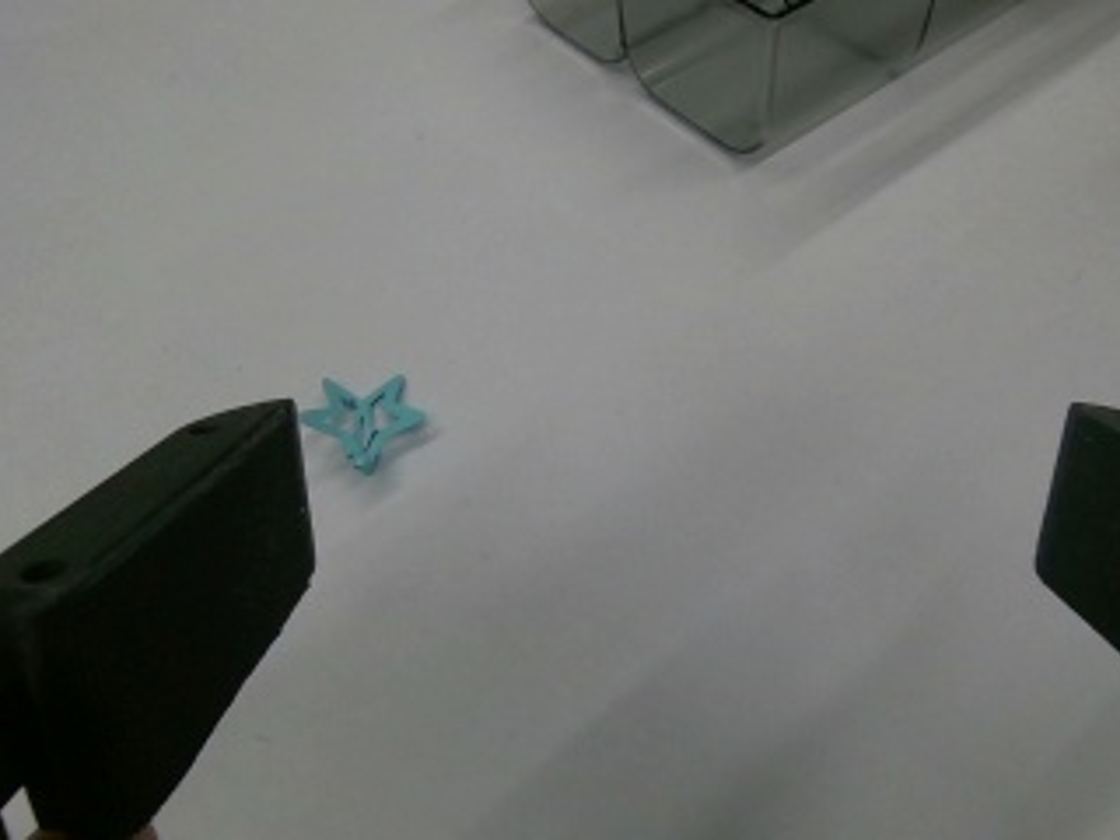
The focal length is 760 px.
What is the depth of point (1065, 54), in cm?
22.7
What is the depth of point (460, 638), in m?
0.148
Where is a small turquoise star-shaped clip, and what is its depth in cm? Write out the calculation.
Location: (344, 421)
Edges: (337, 436), (396, 376)
Size in the image = sqrt((396 - 337)**2 + (436 - 376)**2) = 84 px
Actual size ~ 1.9 cm
Depth = focal length * actual size / size in the image = 760 * 1.9 / 84 = 17.2 cm
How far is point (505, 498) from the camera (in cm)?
16.4
